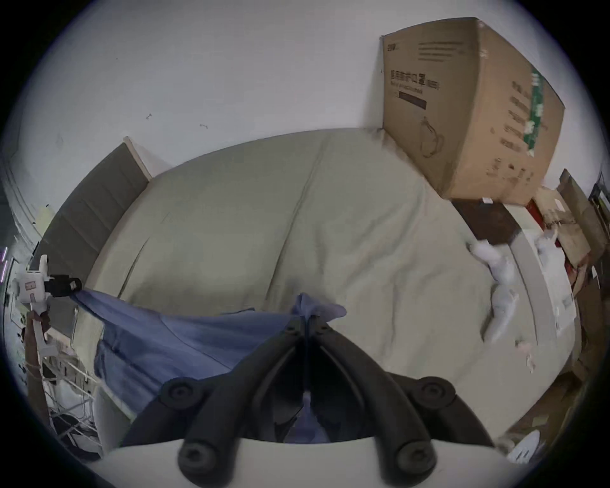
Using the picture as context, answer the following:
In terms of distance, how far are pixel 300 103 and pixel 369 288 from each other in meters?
0.853

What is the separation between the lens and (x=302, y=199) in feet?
1.465

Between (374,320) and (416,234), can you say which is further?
(416,234)

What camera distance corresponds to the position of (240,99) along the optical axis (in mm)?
653

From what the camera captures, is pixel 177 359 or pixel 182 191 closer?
pixel 177 359

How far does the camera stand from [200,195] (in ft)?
1.821

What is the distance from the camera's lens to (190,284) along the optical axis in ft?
1.112

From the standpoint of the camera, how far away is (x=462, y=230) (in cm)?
32.2

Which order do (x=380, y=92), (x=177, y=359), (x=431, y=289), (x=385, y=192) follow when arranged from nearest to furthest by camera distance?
1. (x=177, y=359)
2. (x=431, y=289)
3. (x=385, y=192)
4. (x=380, y=92)

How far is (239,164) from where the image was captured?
0.650 metres

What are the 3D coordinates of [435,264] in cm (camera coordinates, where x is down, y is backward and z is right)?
(3.8, -28.8, 25.0)

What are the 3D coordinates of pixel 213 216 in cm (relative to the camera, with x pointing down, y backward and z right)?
(-8.0, -46.6, -25.7)

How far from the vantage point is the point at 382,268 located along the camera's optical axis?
302 mm

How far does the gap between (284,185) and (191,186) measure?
0.430 meters

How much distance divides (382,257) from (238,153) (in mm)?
765

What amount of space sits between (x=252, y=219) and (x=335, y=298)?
27.4 centimetres

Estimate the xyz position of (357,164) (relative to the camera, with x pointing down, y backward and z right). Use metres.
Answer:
(-0.254, -0.526, 0.167)

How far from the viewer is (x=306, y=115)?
73.7cm

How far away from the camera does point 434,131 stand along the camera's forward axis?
0.357 m

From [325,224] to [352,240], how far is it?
0.071m

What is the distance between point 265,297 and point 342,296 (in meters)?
0.131

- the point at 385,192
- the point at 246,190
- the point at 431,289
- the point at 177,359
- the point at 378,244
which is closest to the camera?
the point at 177,359

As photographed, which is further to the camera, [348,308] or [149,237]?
[149,237]
